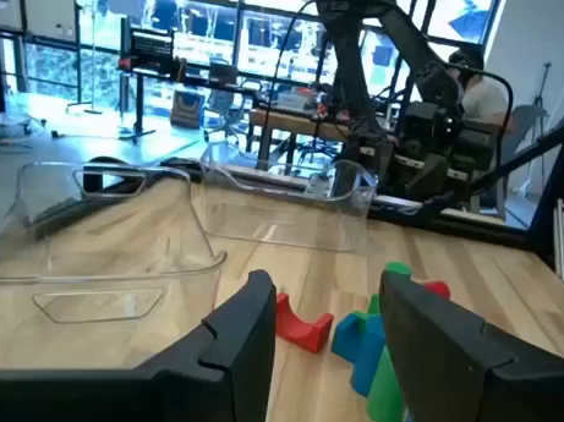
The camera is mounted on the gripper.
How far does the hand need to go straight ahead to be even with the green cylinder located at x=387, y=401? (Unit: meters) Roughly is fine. Roughly 0.13 meters.
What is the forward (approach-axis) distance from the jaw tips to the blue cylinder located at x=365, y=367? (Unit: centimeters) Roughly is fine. Approx. 17 centimeters.
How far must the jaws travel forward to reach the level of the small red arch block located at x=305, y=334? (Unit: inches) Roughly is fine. Around 8 inches to go.
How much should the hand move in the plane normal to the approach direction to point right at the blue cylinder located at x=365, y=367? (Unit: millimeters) In gripper coordinates, pointing the fingers straight at the blue cylinder located at x=365, y=367 calls for a shift of 50 millimeters to the right and 168 millimeters down.
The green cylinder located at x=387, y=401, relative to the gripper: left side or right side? Right for the green cylinder located at x=387, y=401.
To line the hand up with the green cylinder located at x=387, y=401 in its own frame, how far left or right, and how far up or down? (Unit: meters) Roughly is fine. It's 0.06 meters to the right and 0.17 meters down.
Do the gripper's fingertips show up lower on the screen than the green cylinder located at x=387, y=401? No.
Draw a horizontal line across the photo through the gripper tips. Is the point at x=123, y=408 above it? No.
